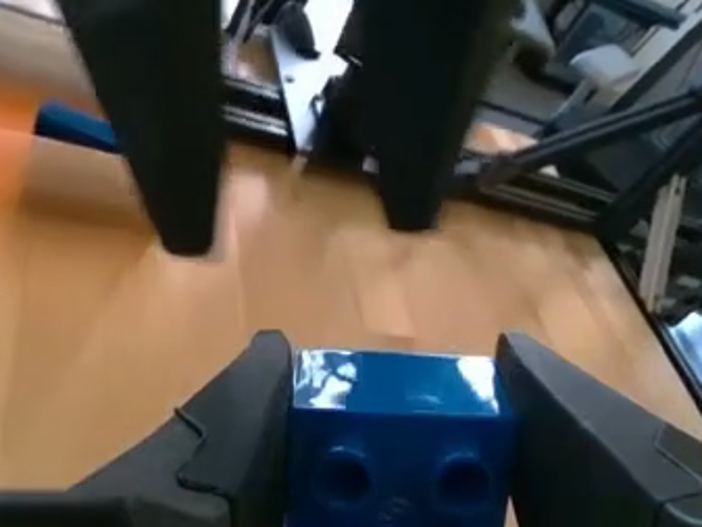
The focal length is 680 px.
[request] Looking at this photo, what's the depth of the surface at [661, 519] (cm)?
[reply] 5.9 centimetres
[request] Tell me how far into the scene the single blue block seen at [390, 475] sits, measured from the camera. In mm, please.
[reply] 94 millimetres
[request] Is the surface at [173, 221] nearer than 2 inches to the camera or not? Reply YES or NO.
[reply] NO
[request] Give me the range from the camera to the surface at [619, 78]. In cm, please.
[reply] 111.3 centimetres
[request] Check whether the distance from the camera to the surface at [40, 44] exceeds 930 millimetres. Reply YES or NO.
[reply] NO
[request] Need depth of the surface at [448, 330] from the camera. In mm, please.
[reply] 599 millimetres
